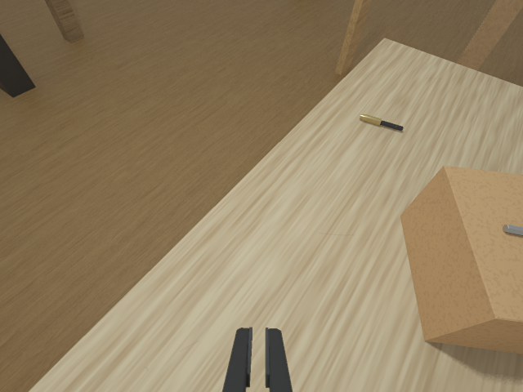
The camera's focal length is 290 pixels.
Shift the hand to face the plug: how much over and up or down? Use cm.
15.8 to the right, 7.8 up

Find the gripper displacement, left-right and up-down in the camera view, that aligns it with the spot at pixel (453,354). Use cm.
15.6 to the right, 10.3 down

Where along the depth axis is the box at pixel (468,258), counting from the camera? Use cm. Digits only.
19.7

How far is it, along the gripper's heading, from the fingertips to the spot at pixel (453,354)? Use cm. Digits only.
9.7

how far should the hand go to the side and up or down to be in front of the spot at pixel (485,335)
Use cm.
15.8 to the right, 6.5 down

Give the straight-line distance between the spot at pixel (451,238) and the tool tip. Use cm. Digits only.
18.1

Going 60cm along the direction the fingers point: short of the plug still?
nope

